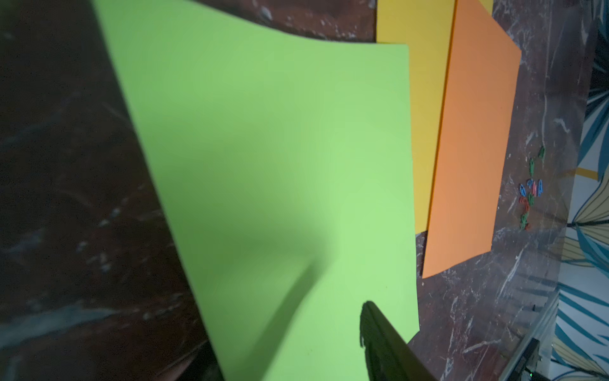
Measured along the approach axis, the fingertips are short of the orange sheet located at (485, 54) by 155 millimeters.
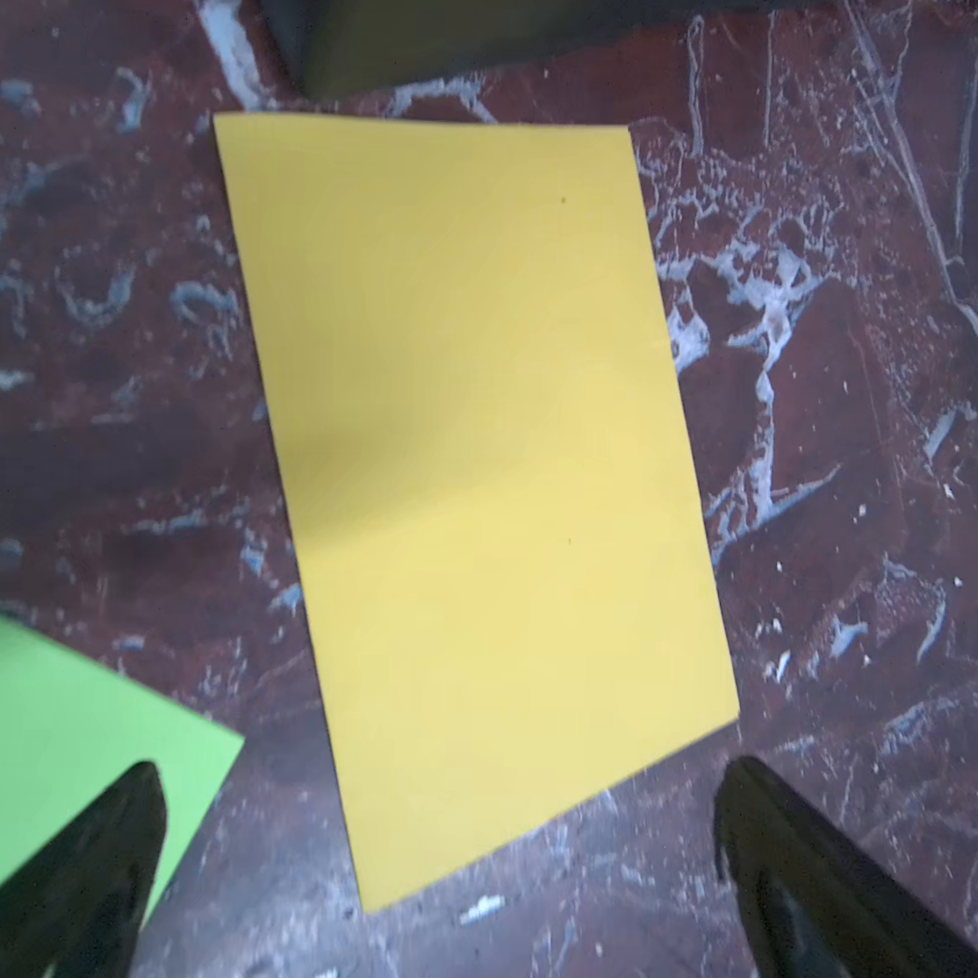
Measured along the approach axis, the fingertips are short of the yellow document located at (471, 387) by 114 millimeters.
